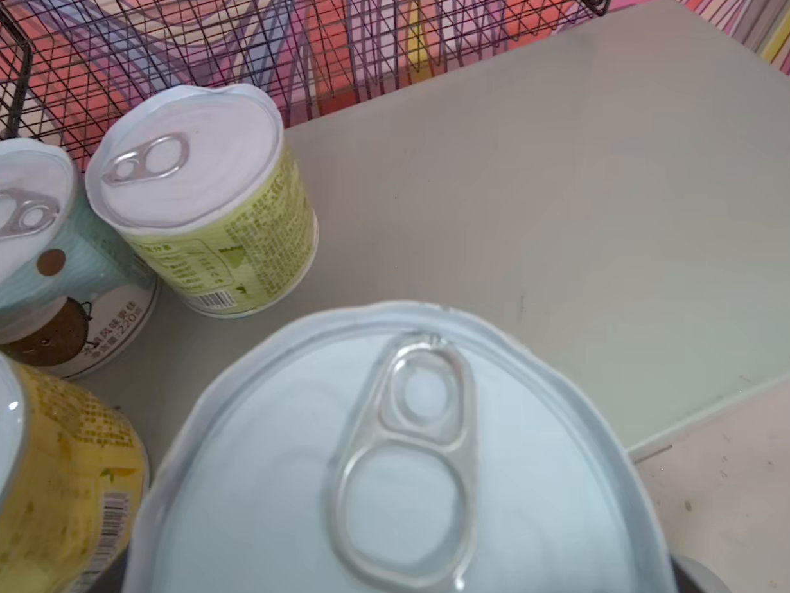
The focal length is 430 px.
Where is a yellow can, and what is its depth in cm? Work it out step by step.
Pixel: (194, 182)
Edge pixels: (147, 262), (282, 128)
Size in pixels = √((282 - 147)² + (262 - 128)²) = 190 px
True size ≈ 6.8 cm
Distance = focal length × true size / size in pixels = 430 × 6.8 / 190 = 15.4 cm
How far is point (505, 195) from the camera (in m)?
0.213
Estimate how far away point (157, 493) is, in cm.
6.8
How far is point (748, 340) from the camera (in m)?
0.162
